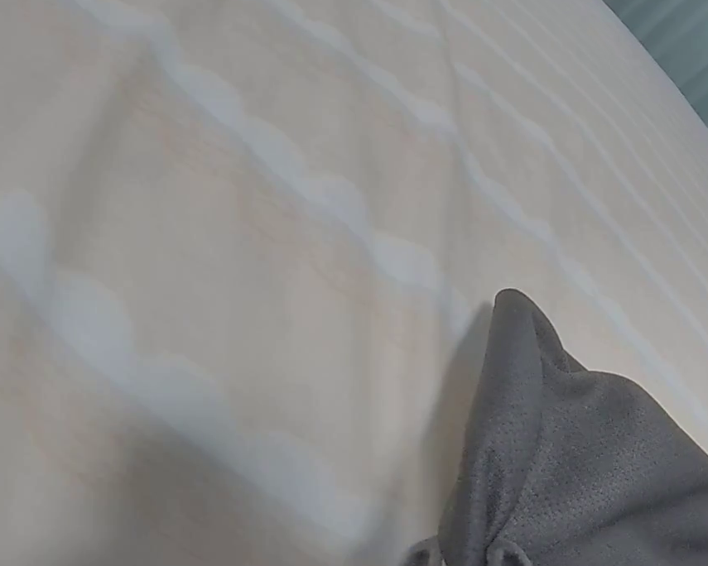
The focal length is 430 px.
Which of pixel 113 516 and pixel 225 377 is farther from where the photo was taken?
pixel 225 377

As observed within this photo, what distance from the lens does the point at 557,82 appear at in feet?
1.025

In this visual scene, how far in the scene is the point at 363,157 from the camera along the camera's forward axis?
0.158 meters

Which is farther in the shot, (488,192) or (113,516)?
(488,192)

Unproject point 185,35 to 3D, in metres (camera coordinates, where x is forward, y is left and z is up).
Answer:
(0.148, 0.065, 0.089)

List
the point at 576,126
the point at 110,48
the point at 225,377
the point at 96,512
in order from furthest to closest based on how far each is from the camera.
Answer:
1. the point at 576,126
2. the point at 110,48
3. the point at 225,377
4. the point at 96,512

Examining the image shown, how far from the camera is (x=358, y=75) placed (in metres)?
0.183

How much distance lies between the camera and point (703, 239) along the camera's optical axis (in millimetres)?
342

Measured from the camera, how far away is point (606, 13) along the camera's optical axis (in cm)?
77.1

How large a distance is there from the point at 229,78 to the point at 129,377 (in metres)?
0.106

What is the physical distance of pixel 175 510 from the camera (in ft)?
0.275

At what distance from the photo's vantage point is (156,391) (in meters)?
0.094

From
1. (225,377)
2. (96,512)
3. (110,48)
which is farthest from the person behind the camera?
(110,48)

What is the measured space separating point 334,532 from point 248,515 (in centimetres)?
2.1

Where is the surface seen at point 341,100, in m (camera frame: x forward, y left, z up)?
(0.169, 0.007, 0.072)

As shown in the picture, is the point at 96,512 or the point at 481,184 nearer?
the point at 96,512

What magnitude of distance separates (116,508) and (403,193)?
0.429 feet

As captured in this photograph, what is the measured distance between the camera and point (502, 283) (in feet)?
0.530

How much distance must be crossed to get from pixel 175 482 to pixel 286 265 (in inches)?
2.49

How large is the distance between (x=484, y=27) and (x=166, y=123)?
10.41 inches

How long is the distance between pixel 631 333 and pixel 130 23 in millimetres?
259

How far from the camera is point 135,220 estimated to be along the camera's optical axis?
0.361 feet

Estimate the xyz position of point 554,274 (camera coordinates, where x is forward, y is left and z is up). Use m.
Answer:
(0.181, -0.090, 0.005)
